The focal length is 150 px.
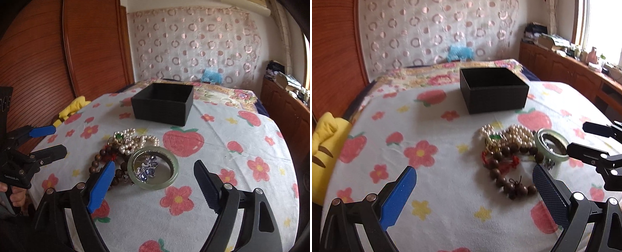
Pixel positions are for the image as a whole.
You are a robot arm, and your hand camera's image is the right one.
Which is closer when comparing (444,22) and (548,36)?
(548,36)

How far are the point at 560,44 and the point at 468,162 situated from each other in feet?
6.12

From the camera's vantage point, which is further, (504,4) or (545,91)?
(504,4)

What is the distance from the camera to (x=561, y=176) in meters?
0.17

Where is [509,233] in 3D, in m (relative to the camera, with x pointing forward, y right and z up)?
(0.122, 0.045, -0.119)

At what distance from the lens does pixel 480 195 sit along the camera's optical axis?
0.534 ft

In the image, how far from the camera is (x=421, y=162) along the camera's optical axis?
0.658 feet

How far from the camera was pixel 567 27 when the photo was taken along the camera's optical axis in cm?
130.5

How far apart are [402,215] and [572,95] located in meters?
0.52

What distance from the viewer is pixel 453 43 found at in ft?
6.03

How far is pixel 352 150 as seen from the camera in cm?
21.1

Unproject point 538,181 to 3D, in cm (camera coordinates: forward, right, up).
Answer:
(9.4, 5.3, -4.3)

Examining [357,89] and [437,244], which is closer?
[437,244]

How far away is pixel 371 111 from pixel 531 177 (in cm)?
37.2

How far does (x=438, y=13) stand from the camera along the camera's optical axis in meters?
1.50

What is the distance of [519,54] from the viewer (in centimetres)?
206.8

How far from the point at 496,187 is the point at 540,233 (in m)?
0.08
